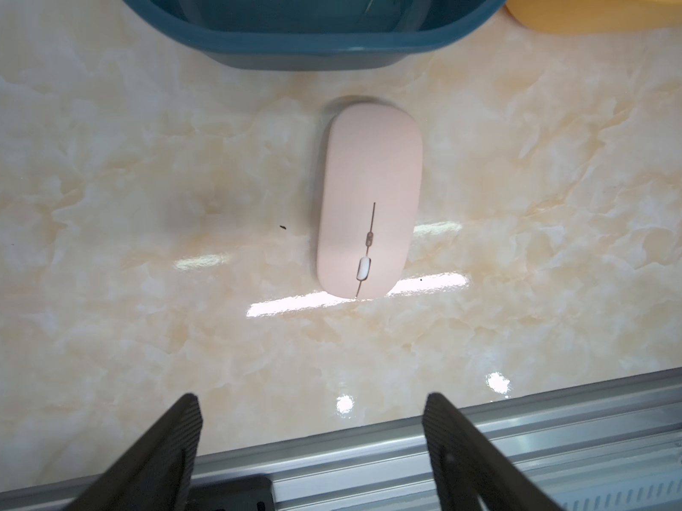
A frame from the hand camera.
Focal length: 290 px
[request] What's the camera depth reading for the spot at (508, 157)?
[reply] Around 0.198 m.
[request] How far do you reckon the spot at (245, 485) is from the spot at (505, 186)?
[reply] Straight line: 0.279 m.
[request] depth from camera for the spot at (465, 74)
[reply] It's 0.179 m away.
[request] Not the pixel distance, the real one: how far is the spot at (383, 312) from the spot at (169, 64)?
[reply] Looks like 0.193 m.
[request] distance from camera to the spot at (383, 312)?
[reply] The spot at (383, 312) sits about 0.209 m away.
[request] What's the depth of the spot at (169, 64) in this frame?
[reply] Roughly 0.146 m from the viewpoint.
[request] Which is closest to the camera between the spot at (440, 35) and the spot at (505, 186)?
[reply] The spot at (440, 35) is nearer the lens.
